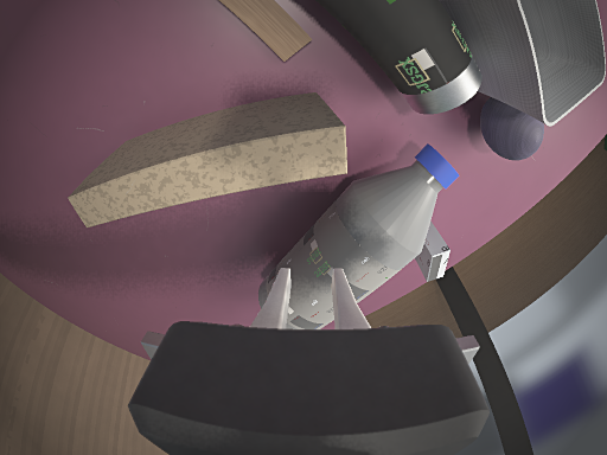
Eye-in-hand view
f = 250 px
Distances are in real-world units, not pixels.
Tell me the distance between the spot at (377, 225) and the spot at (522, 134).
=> 0.123 m
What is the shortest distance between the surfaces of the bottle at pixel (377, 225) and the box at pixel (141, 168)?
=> 0.039 m
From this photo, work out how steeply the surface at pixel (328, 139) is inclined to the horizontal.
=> 0 degrees
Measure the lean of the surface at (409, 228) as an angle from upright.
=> 57 degrees
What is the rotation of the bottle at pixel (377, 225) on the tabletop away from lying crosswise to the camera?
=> 54 degrees
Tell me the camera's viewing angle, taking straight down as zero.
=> 41 degrees
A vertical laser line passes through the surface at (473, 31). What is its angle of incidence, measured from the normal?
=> 90 degrees
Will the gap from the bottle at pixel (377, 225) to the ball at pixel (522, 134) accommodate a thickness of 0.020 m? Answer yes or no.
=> Yes
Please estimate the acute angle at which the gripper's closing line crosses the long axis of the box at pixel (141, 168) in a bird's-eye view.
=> 6 degrees
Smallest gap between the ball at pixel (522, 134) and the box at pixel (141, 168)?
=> 0.120 m
